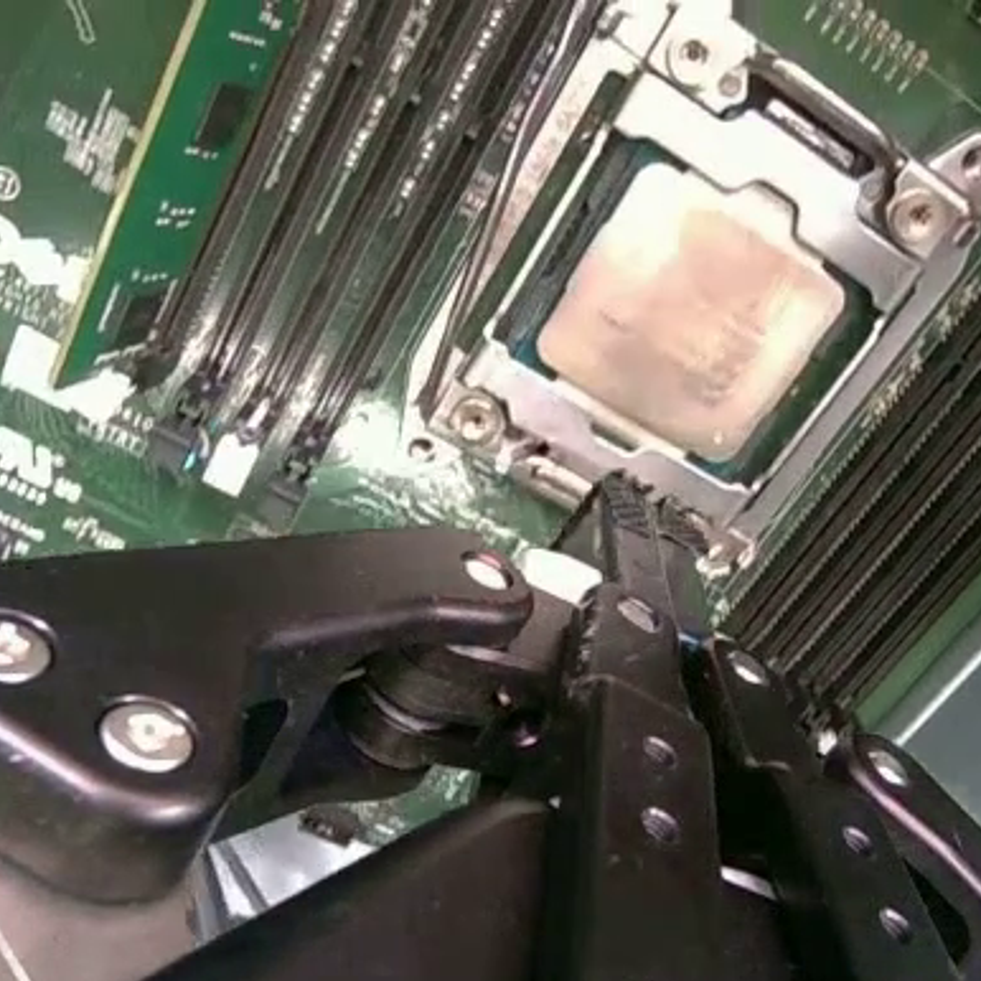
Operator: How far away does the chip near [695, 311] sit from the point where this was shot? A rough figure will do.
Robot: Depth: 173 mm.
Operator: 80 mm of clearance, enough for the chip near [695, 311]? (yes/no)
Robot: yes
